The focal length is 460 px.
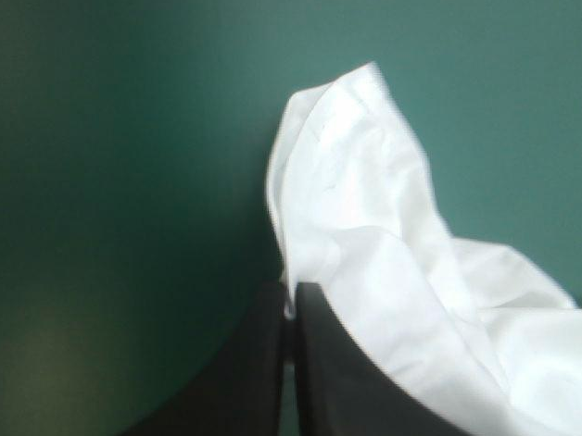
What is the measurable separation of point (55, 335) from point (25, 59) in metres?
0.137

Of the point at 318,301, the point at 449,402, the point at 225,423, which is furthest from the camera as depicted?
the point at 449,402

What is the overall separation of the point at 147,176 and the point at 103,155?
0.024m

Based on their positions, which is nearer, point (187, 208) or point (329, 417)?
point (329, 417)

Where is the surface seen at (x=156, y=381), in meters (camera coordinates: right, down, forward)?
(-0.069, 0.084, 0.240)

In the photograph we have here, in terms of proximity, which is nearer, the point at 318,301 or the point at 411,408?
the point at 411,408

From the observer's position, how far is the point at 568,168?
0.257m

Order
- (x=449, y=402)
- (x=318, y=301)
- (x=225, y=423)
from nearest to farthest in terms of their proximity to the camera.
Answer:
1. (x=225, y=423)
2. (x=318, y=301)
3. (x=449, y=402)

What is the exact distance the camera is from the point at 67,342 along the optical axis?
233mm

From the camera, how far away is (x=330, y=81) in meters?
0.239

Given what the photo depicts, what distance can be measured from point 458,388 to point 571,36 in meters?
0.198

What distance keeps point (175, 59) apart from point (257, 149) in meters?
0.061

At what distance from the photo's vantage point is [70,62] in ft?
0.738

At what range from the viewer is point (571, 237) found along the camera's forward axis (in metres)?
0.259

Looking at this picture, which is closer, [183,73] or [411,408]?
[411,408]

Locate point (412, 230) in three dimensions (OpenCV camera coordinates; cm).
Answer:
(6.2, 0.6, 23.5)

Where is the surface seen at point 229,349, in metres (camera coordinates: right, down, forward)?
(-0.011, 0.024, 0.085)

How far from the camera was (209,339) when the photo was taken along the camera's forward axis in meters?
0.241

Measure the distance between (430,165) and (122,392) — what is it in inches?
7.83

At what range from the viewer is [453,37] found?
244 millimetres

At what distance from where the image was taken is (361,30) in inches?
9.38

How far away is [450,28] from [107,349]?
245mm

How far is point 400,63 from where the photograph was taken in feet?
0.796
